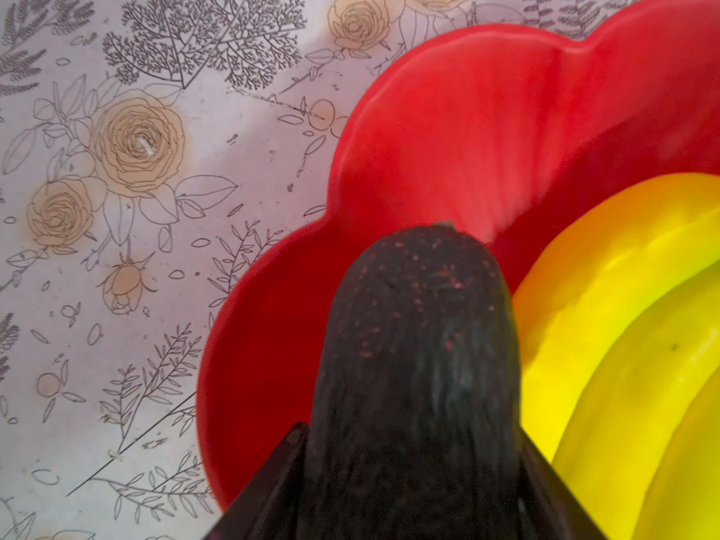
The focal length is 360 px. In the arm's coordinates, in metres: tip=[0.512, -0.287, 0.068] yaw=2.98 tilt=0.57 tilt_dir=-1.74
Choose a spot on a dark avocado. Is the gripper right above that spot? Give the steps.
Dark avocado: pixel (415, 344)
Spot straight below the gripper: (409, 436)
Error right in the image ≈ 0.001 m
Error up in the image ≈ 0.027 m
Image right, in the arm's axes = (cos(yaw), sin(yaw)) = (cos(2.98), sin(2.98)) = (-0.987, 0.161)
Image up, in the arm's axes = (-sin(yaw), cos(yaw)) = (-0.161, -0.987)
Move = error right × image right + error up × image up = 0.001 × (-0.987, 0.161) + 0.027 × (-0.161, -0.987) = (-0.005, -0.026) m
Target = tip + move = (0.512, -0.287) + (-0.005, -0.026) = (0.507, -0.313) m
Distance to move = √((-0.005)² + (-0.026)²) = 0.026 m
Lined up (within 0.02 m)? 0.026 ≥ 0.02, so no
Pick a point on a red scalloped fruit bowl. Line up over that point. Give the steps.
Red scalloped fruit bowl: pixel (520, 124)
Spot straight below the gripper: (409, 436)
Error right in the image ≈ 0.038 m
Error up in the image ≈ 0.087 m
Image right, in the arm's axes = (cos(yaw), sin(yaw)) = (cos(2.98), sin(2.98)) = (-0.987, 0.161)
Image up, in the arm's axes = (-sin(yaw), cos(yaw)) = (-0.161, -0.987)
Move = error right × image right + error up × image up = 0.038 × (-0.987, 0.161) + 0.087 × (-0.161, -0.987) = (-0.052, -0.080) m
Target = tip + move = (0.512, -0.287) + (-0.052, -0.080) = (0.460, -0.367) m
Distance to move = √((-0.052)² + (-0.080)²) = 0.095 m
Lined up already (within 0.02 m)? 0.095 ≥ 0.02, so no
